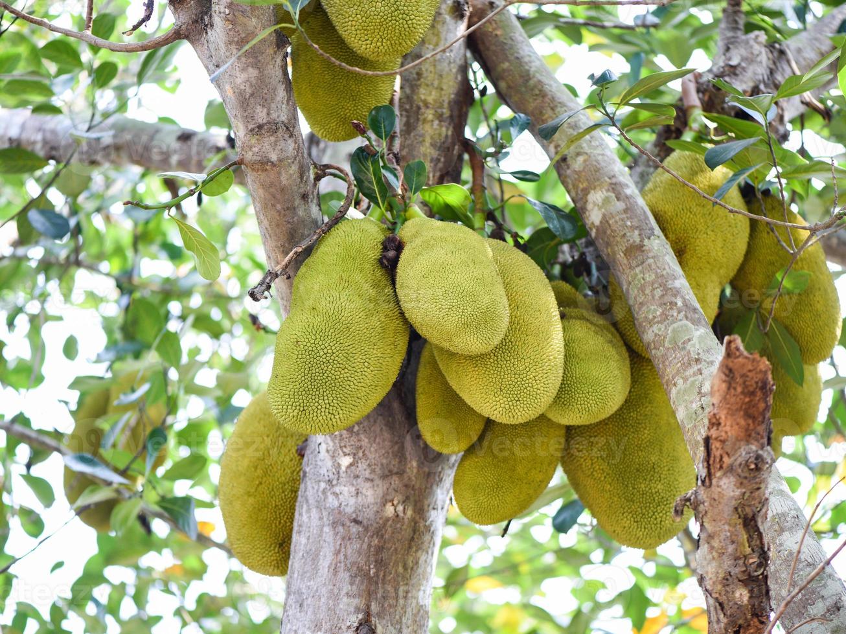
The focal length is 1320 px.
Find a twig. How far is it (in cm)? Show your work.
Pixel: (309, 239)
Endpoints: (257, 301), (349, 175)
Span in pixels = sqrt((349 - 257)^2 + (301 - 175)^2) = 156 px
True span ≈ 23.4 cm
Depth = focal length * true span / span in pixels = 1320 * 23.4 / 156 = 198.0 cm
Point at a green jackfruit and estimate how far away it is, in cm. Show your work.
Pixel: (337, 335)
Endpoints: (315, 433), (366, 219)
Span in pixels = sqrt((366 - 315)^2 + (433 - 219)^2) = 220 px
True span ≈ 31.7 cm
Depth = focal length * true span / span in pixels = 1320 * 31.7 / 220 = 190.2 cm
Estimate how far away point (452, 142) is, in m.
2.339
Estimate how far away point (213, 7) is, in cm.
187.1
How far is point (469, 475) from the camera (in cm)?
212.8
